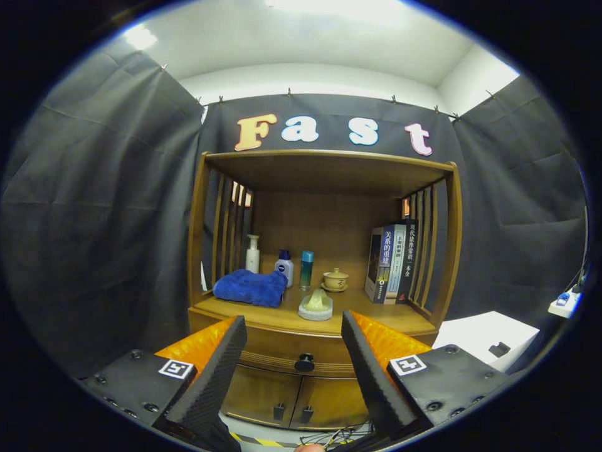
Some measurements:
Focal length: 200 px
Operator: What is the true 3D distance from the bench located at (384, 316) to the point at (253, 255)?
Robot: 46.7 cm
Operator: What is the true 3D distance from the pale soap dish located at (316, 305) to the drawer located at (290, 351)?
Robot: 13.1 cm
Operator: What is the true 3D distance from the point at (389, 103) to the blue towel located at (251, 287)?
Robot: 162.5 cm
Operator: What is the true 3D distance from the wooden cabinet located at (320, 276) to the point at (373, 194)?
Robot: 37.3 cm
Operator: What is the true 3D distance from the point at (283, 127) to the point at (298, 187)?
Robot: 85.3 cm
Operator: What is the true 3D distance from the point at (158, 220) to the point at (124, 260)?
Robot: 34.8 cm
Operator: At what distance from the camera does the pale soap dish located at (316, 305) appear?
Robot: 40.7 cm
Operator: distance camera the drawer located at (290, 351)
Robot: 33.5 cm
